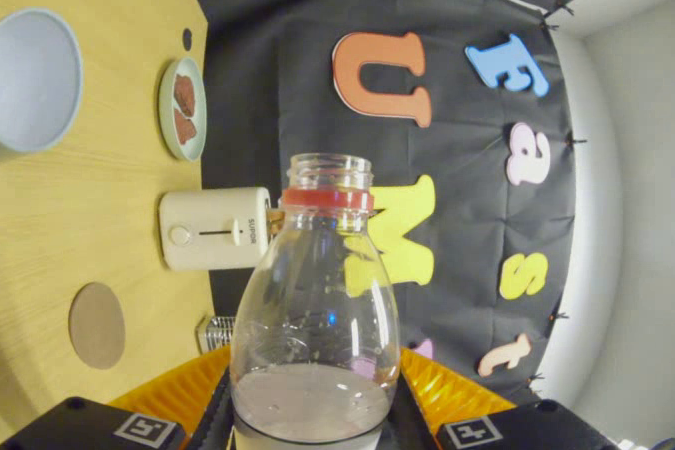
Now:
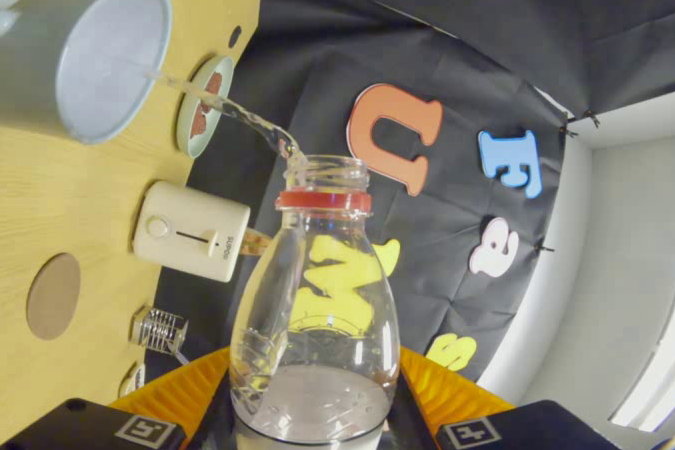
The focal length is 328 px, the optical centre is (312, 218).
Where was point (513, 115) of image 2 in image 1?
[490, 24]
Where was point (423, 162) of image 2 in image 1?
[422, 92]
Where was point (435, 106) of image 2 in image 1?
[411, 38]
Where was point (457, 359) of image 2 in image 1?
[533, 279]
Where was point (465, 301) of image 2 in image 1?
[518, 216]
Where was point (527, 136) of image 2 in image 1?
[512, 40]
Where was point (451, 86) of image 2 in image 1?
[418, 15]
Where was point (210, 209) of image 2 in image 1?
[223, 201]
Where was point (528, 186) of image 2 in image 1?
[534, 85]
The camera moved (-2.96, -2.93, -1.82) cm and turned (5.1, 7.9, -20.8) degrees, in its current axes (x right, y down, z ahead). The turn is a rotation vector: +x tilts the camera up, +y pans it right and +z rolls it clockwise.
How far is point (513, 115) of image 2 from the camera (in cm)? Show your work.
Match in image 1: (490, 24)
Lens distortion: too large to triangulate
Depth by eye ≈ 103.5 cm
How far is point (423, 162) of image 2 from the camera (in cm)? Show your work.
Match in image 1: (422, 92)
Lens distortion: too large to triangulate
Depth by eye ≈ 95.6 cm
